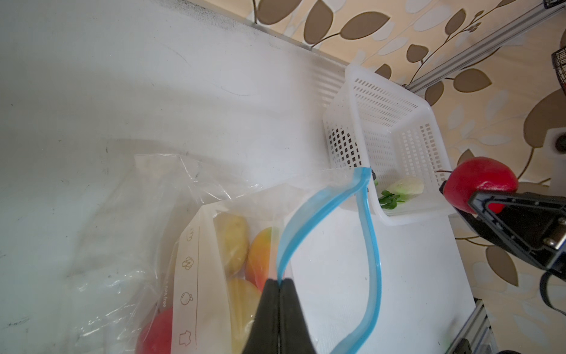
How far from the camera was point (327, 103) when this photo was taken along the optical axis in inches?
18.31

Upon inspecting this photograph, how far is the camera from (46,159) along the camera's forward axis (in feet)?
0.629

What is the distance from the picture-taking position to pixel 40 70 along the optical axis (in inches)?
8.05

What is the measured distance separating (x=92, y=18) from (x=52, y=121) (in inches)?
5.31

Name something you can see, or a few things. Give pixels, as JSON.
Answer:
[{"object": "blue zipper", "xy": [317, 210]}]

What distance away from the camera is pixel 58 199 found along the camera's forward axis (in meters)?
0.190

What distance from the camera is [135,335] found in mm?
198

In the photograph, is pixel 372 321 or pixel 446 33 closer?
pixel 372 321

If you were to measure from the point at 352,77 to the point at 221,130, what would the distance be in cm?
25.2

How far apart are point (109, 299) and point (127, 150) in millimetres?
145

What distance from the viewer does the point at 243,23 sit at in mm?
397

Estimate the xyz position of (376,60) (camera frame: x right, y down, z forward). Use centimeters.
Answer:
(28.4, -33.2, 61.9)

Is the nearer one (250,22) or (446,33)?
(250,22)

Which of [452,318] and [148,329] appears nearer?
[148,329]

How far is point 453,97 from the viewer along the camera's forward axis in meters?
0.717

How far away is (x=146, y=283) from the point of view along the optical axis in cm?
21.2

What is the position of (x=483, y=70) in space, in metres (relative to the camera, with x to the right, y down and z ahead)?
(0.641, -0.320, 0.656)

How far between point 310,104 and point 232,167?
227 mm
